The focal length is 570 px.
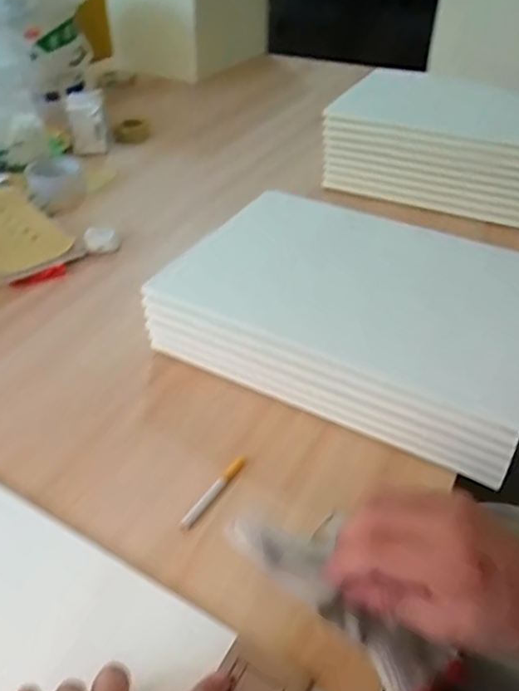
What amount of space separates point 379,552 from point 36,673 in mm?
251

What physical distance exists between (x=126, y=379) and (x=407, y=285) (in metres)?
0.38

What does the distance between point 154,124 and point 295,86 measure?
382 millimetres

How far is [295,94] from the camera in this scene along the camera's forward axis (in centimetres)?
148.4

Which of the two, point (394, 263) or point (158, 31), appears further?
point (158, 31)

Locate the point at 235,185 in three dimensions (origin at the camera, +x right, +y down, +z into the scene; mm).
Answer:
(-65, -429, 1518)

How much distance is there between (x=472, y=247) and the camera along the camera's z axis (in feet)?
2.13

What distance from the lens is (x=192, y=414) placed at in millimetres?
554

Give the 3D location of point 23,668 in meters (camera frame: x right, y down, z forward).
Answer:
(-0.161, 0.220, 0.383)

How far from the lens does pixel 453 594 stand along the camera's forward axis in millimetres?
309

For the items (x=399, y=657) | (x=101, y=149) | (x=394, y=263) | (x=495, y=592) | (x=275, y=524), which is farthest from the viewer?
(x=101, y=149)

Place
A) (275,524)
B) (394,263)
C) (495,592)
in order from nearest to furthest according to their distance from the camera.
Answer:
(495,592)
(275,524)
(394,263)

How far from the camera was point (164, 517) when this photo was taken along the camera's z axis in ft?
1.57

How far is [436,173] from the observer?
0.83m

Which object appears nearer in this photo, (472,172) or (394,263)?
(394,263)

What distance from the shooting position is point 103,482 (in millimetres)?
507

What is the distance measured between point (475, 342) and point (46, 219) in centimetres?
61.4

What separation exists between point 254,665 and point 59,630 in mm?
142

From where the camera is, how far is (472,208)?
839 mm

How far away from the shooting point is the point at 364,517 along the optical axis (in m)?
0.33

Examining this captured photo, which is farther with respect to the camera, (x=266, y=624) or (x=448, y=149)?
(x=448, y=149)

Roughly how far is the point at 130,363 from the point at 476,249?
1.339ft

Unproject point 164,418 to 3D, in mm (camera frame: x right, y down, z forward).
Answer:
(-93, 71, 548)
